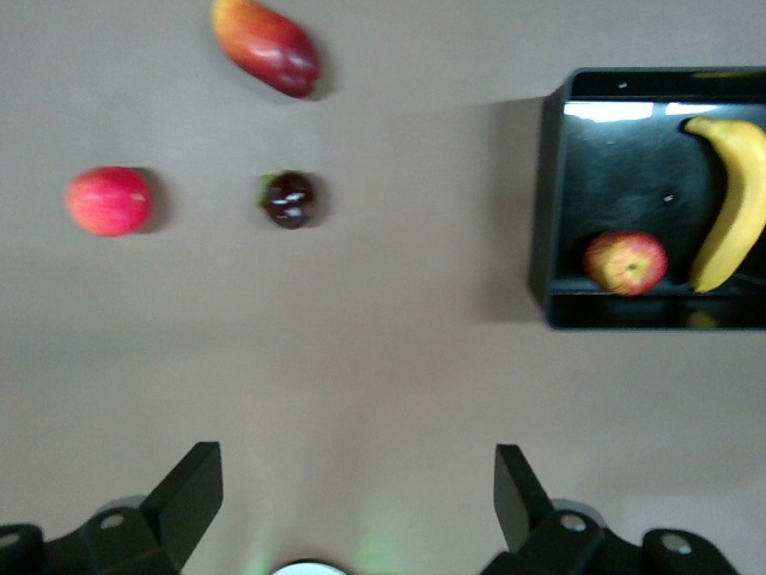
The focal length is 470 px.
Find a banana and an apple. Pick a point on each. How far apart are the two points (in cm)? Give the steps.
Banana: at (730, 204), depth ~ 49.5 cm
Apple: at (625, 260), depth ~ 47.3 cm
Difference across the image ~ 14.0 cm
Depth difference = 49.5 - 47.3 = 2.2 cm
Distance = sqrt(difference across the image**2 + depth difference**2) = sqrt(14.0**2 + 2.2**2) = 14.2 cm
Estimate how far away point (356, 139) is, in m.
0.512
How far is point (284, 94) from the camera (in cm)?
47.3
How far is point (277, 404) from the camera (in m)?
0.609
